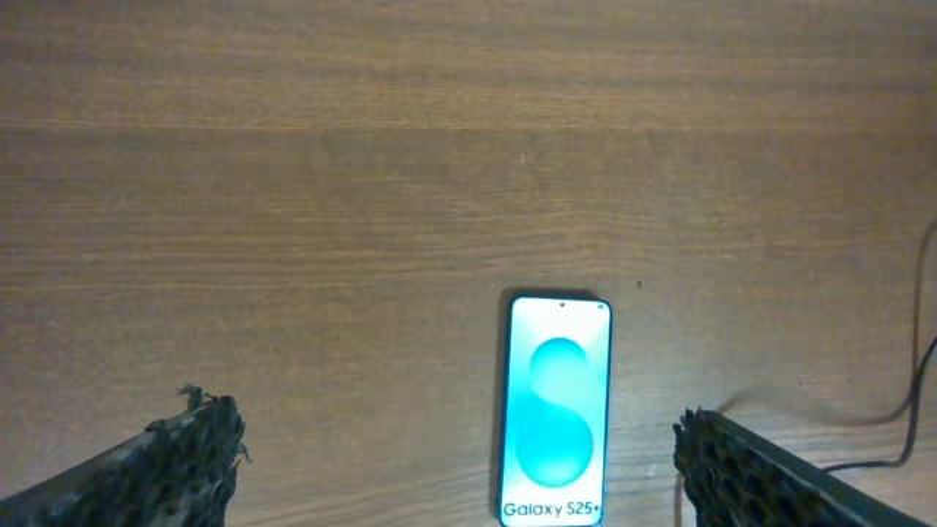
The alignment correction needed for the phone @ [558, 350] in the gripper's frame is 6.2 centimeters right and 12.8 centimeters down.
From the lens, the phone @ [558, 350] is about 33.2 centimeters away.
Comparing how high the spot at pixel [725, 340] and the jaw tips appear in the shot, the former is higher.
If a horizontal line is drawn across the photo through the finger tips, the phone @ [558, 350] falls above it.
